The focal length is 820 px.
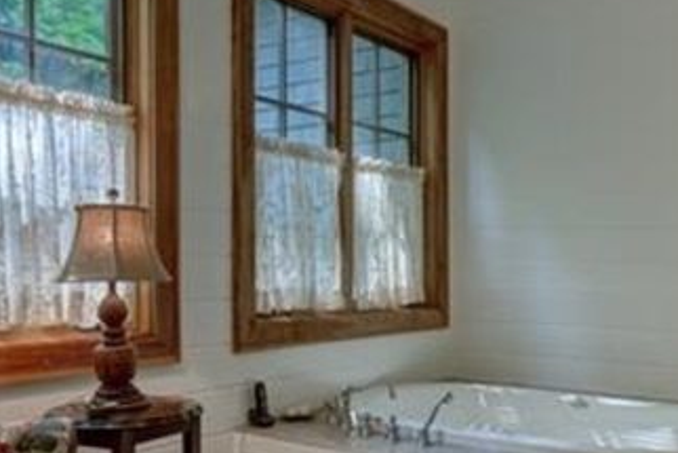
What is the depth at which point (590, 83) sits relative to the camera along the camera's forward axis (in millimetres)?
4070

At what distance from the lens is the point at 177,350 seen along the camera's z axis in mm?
2908

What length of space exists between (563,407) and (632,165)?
1.20m

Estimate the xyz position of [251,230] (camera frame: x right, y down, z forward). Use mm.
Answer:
(-339, 25, 3249)

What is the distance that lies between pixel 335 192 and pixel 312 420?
3.56ft

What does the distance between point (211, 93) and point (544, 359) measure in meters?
2.17

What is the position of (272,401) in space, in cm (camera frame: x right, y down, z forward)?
(-26, 71, 328)

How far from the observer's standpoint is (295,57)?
3735 millimetres

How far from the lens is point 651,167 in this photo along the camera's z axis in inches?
151

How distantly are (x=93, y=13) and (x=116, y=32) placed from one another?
0.10 meters

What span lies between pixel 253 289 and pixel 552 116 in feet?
6.22

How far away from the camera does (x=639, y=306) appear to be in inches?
151

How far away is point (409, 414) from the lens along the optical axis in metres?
3.53

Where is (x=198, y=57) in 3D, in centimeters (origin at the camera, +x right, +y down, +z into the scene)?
(-51, -60, 308)

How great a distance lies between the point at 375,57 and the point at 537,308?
152cm

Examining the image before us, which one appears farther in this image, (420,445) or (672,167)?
(672,167)

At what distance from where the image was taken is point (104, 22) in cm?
294

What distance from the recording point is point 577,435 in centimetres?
347

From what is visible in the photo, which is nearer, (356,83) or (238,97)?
(238,97)

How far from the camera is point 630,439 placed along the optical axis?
329 centimetres
